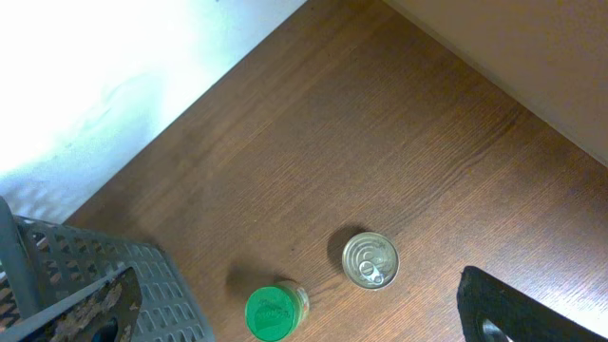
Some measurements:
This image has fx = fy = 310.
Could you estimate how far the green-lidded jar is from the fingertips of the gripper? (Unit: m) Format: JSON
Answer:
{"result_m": 0.319}
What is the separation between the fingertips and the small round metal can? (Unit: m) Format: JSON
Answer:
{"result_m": 0.346}
